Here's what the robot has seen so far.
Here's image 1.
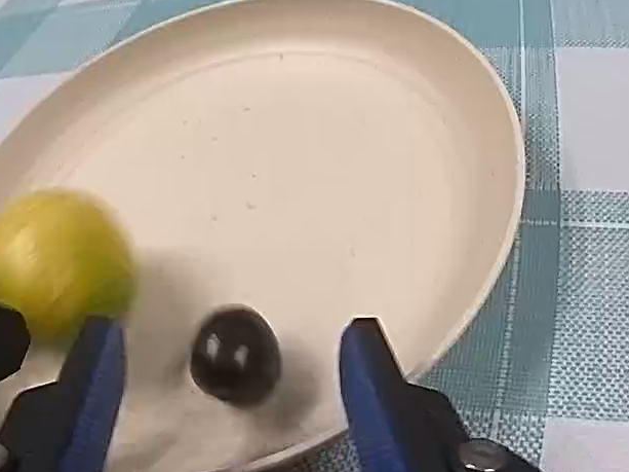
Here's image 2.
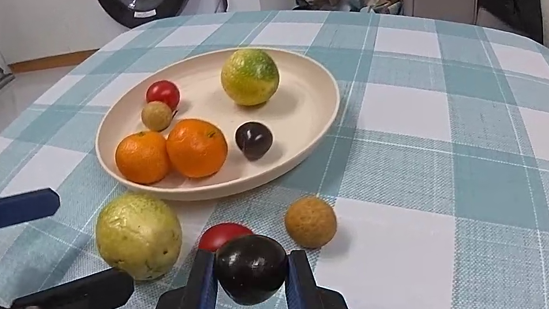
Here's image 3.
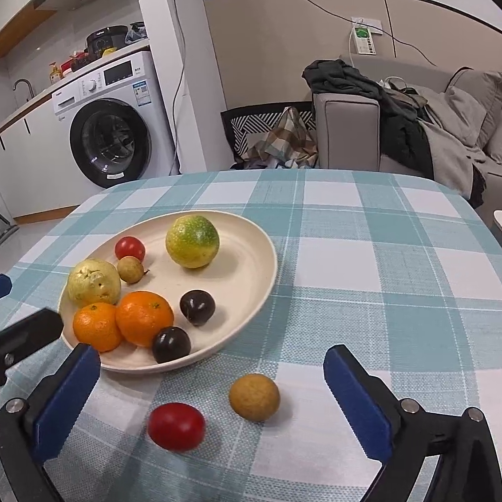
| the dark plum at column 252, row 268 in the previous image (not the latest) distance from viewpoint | 4.3 inches |
